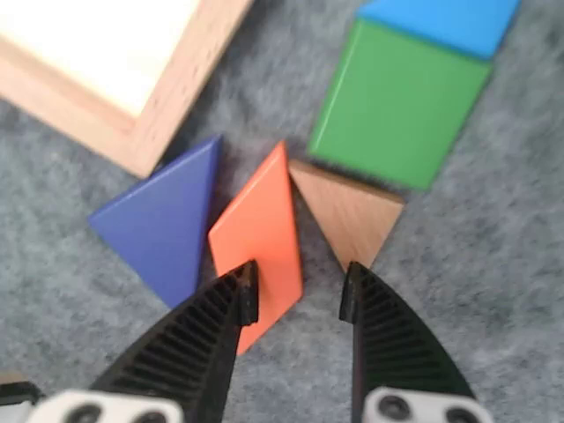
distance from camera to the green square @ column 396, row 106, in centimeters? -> approximately 10.3 cm
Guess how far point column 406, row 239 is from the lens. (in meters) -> approximately 0.127 m
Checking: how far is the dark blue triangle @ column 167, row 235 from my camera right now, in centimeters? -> approximately 11.9 cm
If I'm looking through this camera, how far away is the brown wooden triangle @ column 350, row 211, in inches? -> approximately 4.7 in
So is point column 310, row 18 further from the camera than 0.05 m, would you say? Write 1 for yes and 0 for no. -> 1
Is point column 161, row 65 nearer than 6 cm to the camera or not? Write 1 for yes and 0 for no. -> 0
